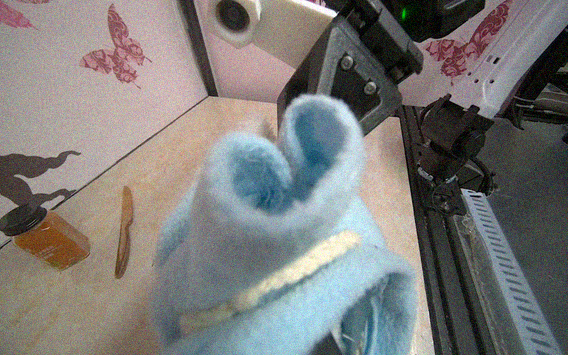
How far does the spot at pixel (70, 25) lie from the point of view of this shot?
About 44.3 centimeters
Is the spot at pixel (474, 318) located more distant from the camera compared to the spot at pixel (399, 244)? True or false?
False
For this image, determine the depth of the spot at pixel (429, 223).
About 35.3 centimeters
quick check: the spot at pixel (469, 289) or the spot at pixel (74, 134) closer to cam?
The spot at pixel (469, 289)
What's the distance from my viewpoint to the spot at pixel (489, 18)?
About 48.2 centimeters
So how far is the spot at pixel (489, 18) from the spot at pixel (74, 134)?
About 103.8 centimeters
